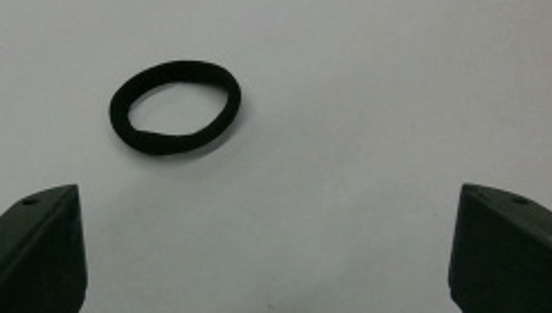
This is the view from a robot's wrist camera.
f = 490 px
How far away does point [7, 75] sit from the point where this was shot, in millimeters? ~206 millimeters.
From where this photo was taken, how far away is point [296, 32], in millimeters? ~212 millimeters.
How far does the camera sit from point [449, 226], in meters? ~0.160 meters.
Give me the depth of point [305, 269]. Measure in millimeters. ~153 millimeters.
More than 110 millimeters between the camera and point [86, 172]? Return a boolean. True
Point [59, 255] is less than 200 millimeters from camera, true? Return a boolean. True
